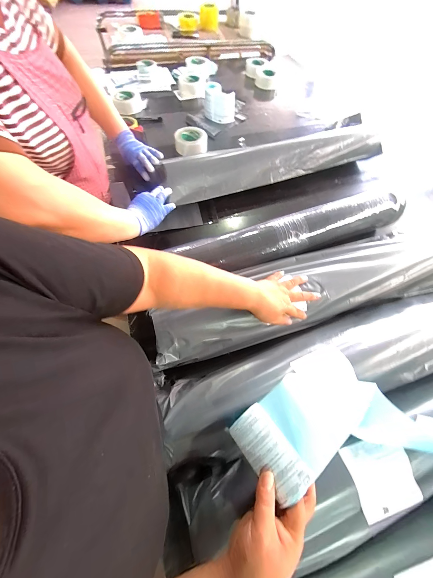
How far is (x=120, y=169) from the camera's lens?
833 millimetres

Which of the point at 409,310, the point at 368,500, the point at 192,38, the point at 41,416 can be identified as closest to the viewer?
the point at 41,416

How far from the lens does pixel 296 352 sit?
0.422m

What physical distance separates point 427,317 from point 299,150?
0.606 metres

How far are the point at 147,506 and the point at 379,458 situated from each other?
1.194 feet

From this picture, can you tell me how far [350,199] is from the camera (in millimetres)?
603

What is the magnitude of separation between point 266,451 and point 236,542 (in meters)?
0.097

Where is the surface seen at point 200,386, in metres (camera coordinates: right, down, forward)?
(-0.030, 0.177, 0.382)

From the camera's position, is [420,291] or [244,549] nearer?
[244,549]

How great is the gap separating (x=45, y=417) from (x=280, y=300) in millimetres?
371

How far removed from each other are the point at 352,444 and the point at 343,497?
0.076 meters

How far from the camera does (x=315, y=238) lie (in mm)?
584

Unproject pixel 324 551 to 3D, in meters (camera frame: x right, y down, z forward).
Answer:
(0.156, 0.380, 0.305)

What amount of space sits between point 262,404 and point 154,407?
5.90 inches

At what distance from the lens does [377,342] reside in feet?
1.415

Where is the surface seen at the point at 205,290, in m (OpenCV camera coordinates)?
(-0.017, 0.002, 0.345)

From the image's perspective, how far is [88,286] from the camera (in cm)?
22.5

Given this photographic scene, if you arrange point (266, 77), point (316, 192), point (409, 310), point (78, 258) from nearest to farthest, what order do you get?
point (78, 258)
point (409, 310)
point (316, 192)
point (266, 77)

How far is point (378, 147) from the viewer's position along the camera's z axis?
793 mm

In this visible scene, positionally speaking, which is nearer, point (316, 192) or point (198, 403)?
point (198, 403)

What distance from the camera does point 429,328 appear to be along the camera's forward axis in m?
0.447

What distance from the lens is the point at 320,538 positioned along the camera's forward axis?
0.308m
